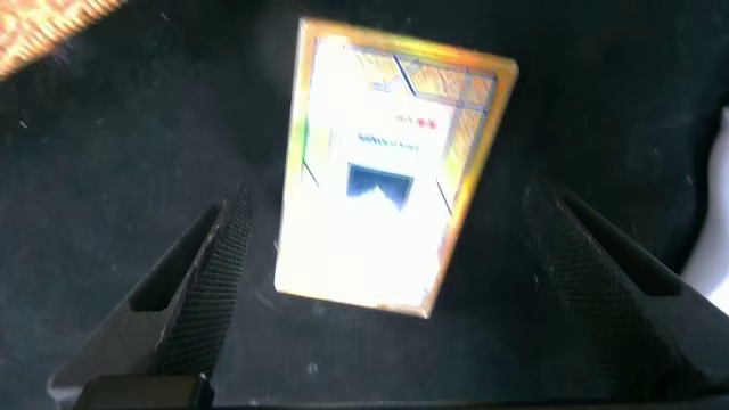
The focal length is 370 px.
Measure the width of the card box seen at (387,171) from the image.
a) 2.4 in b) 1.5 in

a

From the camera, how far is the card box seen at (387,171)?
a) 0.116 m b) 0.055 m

a

